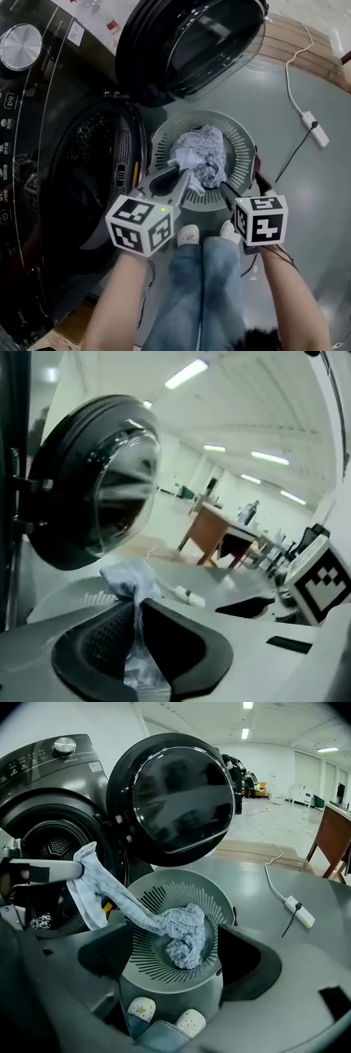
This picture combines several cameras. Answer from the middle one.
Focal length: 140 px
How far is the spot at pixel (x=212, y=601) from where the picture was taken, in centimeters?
90.6cm.
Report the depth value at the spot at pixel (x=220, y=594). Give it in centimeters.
The depth is 103.2cm.
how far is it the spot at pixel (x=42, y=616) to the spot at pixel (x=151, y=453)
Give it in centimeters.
~44.8cm
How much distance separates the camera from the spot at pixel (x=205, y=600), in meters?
It's 0.880m away.
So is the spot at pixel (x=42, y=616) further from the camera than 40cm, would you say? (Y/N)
N
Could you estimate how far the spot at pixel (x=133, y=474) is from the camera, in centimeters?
About 30.0cm from the camera.
